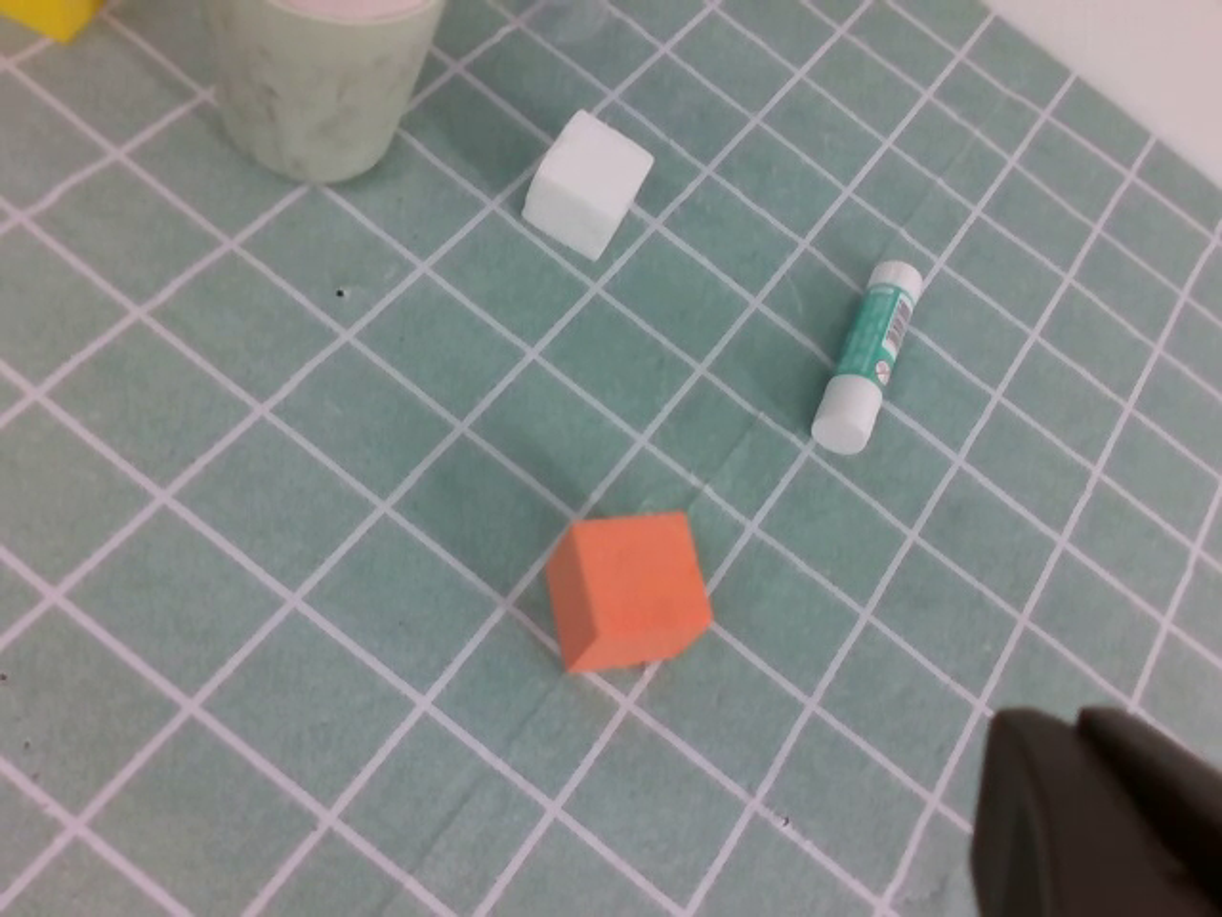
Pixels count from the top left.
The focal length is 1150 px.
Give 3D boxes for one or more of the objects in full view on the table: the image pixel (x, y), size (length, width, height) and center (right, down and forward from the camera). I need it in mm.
- orange cube: [629, 591]; [38, 38, 39]; [2, 44, 351] mm
- white cube: [587, 184]; [34, 34, 31]; [-10, -97, 425] mm
- green glue stick: [844, 419]; [84, 21, 22]; [95, -38, 439] mm

